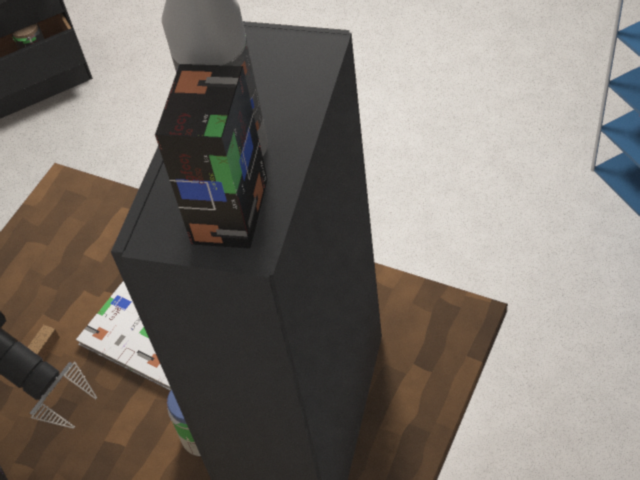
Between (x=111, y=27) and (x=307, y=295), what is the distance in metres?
2.53

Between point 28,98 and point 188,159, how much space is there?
2462 millimetres

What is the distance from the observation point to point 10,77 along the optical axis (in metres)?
3.04

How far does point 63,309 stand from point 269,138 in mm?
873

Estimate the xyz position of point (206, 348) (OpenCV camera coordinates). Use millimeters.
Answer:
(-129, 123, 1153)

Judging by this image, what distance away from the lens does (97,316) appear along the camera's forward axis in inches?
71.40

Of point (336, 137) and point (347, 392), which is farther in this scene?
point (347, 392)

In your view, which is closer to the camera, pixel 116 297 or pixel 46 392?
pixel 46 392

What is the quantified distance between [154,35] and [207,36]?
8.384ft

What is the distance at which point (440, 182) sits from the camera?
289.6 centimetres

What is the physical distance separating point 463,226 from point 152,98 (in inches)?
43.43

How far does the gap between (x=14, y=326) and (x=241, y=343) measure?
0.85 meters

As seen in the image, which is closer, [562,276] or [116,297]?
[116,297]

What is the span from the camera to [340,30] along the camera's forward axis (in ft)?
3.99

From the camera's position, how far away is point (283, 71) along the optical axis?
118.3cm

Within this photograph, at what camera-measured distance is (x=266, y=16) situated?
3414mm

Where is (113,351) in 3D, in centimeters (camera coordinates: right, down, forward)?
(-35.9, 19.4, 176.5)

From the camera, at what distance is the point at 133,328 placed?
70.47 inches

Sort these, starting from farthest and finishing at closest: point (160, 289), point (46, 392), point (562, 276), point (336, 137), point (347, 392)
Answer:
point (562, 276) > point (46, 392) > point (347, 392) > point (336, 137) > point (160, 289)

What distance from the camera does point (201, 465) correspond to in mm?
1635

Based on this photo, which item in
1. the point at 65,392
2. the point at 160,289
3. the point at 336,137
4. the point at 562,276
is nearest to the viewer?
the point at 160,289

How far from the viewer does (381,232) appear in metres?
2.81

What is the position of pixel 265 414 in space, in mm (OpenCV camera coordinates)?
(-67, 215, 1255)
